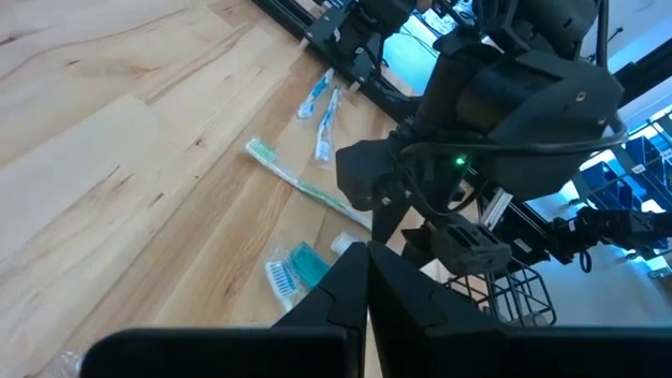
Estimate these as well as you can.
1. Pixel <642, 29> and pixel <42, 278>: distance, in millimeters? Answer in a sentence.
I get 5002 mm.
2. What's the z-distance of pixel <42, 278> from the camera, in millimeters? Tell me briefly.
202 mm or so.
3. Of pixel <658, 223> and pixel <578, 282>, which is a longer way from the camera? Tell me briefly.
Pixel <578, 282>, by depth.
4. How far into the scene is pixel <363, 90>, counting from the camera, in millimeters? Answer in a sentence.
It's 603 mm away.
